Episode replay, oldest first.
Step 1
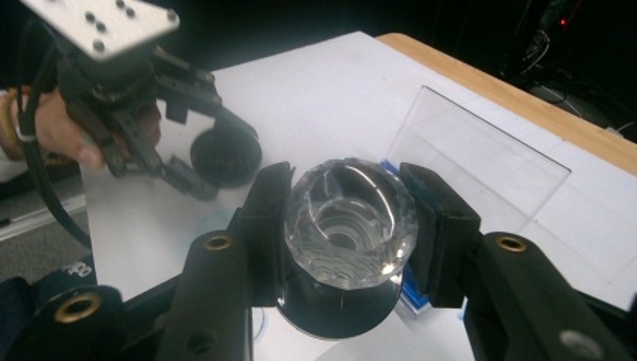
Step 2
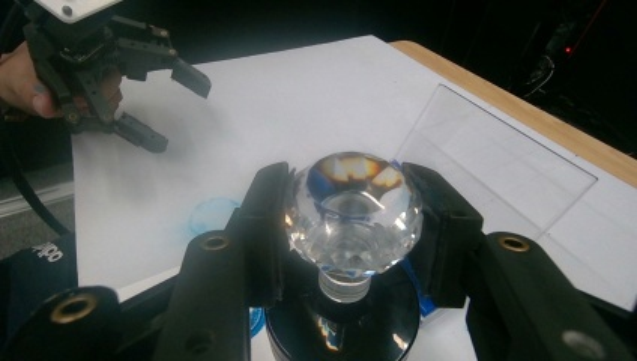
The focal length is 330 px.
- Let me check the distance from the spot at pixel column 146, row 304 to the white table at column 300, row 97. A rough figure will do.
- around 391 mm
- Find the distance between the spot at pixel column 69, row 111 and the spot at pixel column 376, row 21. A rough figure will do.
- around 1383 mm
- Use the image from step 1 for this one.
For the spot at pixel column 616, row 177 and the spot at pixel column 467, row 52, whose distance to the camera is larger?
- the spot at pixel column 467, row 52
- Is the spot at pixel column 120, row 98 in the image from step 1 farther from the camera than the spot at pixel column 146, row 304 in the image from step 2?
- yes
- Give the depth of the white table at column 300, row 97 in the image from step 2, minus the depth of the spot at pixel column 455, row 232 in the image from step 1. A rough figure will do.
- 357 mm
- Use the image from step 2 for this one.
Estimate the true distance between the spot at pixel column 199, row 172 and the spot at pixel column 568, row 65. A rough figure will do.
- around 2043 mm
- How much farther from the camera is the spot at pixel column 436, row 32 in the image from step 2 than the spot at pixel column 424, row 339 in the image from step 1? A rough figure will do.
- 1166 mm
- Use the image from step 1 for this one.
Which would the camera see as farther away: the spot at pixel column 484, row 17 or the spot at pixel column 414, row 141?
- the spot at pixel column 484, row 17
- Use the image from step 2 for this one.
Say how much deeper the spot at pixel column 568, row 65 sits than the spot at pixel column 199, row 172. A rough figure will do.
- around 1356 mm
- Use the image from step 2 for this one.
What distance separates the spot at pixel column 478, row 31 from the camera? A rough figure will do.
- around 1345 mm
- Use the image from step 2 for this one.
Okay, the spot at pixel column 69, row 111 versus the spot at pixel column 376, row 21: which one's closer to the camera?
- the spot at pixel column 69, row 111
